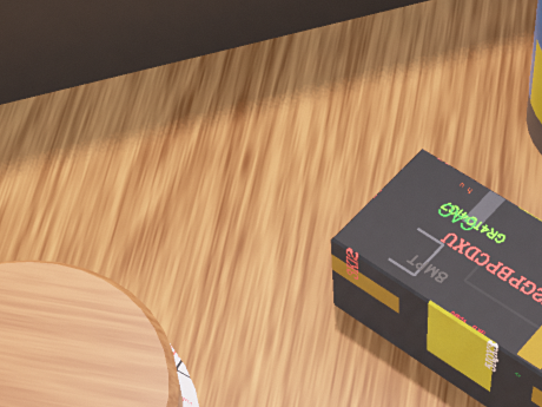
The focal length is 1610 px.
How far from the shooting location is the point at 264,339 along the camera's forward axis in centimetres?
52.0

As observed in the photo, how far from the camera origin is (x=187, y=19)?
1.904 feet

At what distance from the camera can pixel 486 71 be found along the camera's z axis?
23.00 inches

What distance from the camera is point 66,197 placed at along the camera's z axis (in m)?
0.56

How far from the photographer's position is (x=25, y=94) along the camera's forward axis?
588 millimetres

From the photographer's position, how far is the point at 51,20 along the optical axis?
563mm

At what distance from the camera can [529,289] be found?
48.1cm

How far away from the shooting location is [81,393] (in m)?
0.36

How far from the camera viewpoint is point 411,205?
50.2 centimetres
